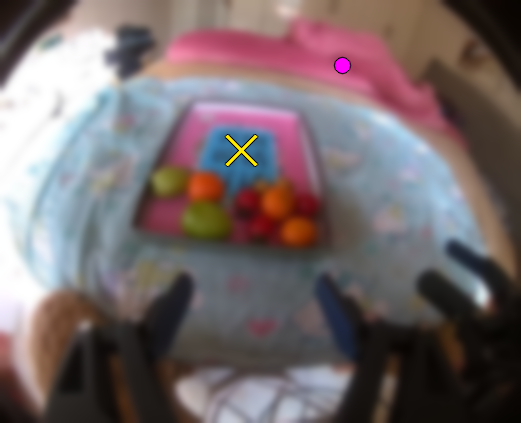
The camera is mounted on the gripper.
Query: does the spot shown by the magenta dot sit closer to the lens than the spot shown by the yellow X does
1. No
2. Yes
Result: 1
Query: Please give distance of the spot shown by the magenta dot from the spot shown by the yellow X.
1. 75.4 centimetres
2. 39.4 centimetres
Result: 1
